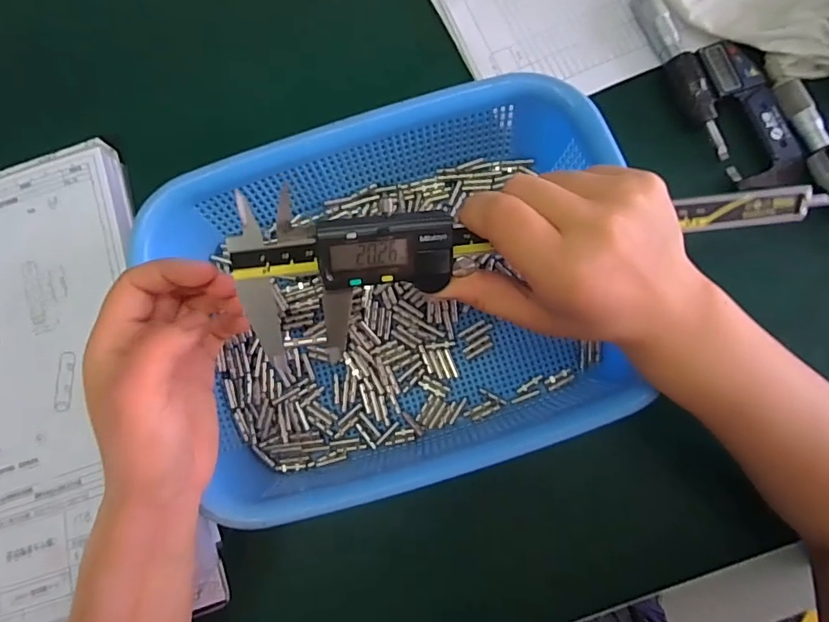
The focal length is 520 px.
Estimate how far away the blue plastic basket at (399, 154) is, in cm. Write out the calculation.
Edges: (129, 262), (602, 123)
Physical size ≈ 31.0 cm
Apparent size = √((602 - 129)² + (262 - 123)²) = 493 px
Distance from the camera = focal length × physical size / apparent size = 520 × 31.0 / 493 = 32.7 cm
